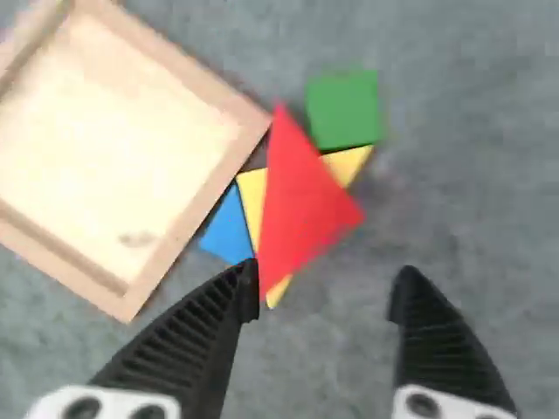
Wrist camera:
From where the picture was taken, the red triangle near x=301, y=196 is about 20.3 cm away.
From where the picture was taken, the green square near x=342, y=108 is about 21.1 cm away.
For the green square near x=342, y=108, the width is 4.1 cm.
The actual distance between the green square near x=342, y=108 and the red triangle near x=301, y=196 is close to 5.3 cm.
